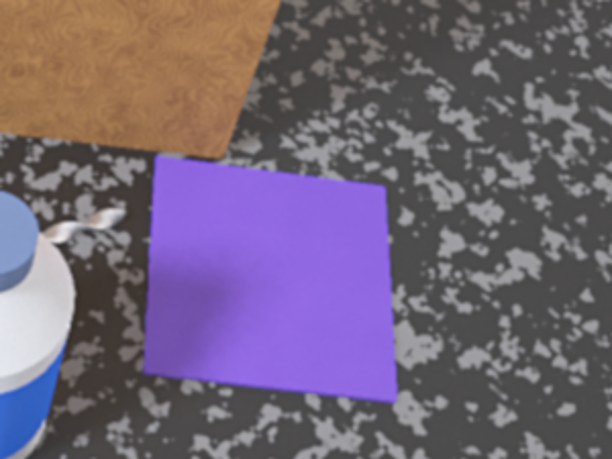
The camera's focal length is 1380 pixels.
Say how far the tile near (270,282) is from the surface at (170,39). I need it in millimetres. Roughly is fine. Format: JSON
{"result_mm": 113}
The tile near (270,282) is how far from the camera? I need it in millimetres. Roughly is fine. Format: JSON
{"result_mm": 585}
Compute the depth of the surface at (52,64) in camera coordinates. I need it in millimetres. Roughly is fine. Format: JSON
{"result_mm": 552}
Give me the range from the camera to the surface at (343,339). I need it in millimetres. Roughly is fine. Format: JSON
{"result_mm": 579}
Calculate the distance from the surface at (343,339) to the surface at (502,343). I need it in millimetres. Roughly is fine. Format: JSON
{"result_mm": 71}
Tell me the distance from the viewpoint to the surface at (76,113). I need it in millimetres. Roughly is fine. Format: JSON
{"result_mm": 581}
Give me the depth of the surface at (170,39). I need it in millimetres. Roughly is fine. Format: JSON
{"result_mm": 541}
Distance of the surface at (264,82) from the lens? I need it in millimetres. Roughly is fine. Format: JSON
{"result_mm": 642}
